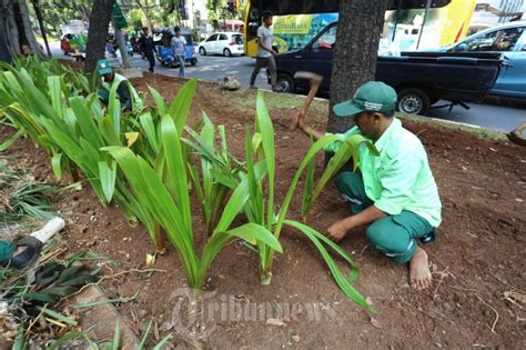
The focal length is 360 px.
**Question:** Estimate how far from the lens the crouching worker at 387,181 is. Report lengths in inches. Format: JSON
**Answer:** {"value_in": 57.3}

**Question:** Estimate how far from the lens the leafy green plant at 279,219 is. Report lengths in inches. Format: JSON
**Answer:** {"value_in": 52.3}

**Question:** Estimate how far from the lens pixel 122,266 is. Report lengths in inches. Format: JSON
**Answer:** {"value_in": 60.0}

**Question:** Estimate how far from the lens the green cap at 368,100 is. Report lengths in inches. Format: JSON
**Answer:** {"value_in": 55.1}

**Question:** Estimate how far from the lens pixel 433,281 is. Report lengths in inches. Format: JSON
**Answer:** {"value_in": 57.5}

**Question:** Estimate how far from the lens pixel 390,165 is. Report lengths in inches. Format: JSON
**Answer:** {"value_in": 56.8}

